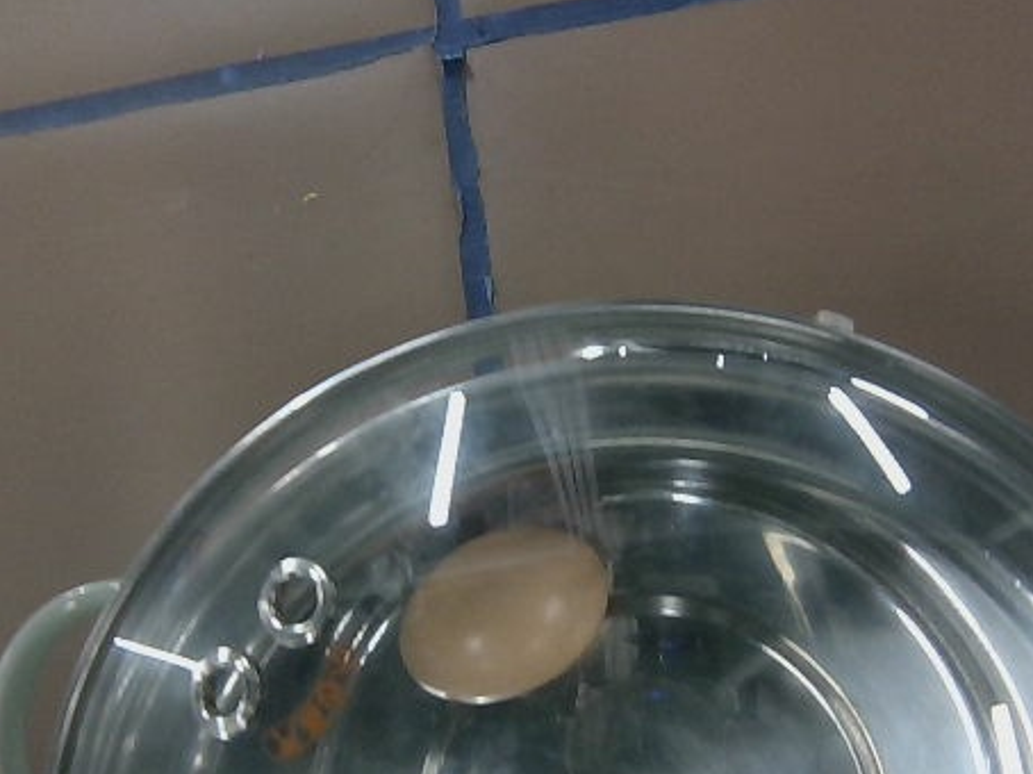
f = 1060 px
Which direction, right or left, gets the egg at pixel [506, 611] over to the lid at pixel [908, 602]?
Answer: right
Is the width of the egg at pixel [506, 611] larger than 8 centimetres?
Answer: no
